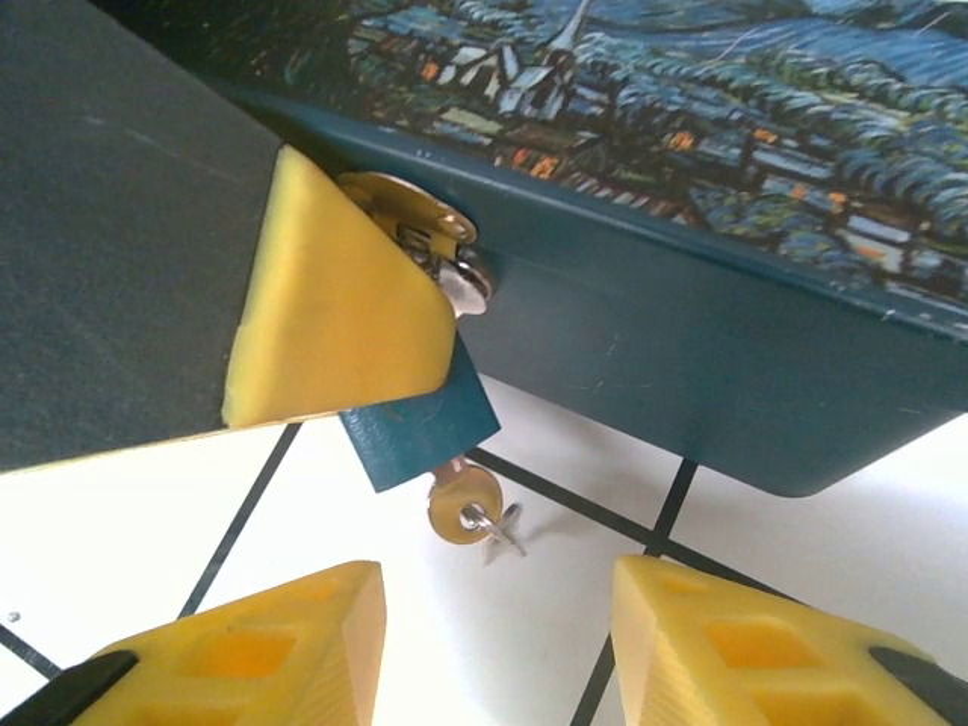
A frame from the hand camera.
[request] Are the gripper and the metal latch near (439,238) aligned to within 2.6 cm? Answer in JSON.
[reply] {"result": false}
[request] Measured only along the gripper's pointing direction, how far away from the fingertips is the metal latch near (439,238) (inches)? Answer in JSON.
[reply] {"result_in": 0.9}
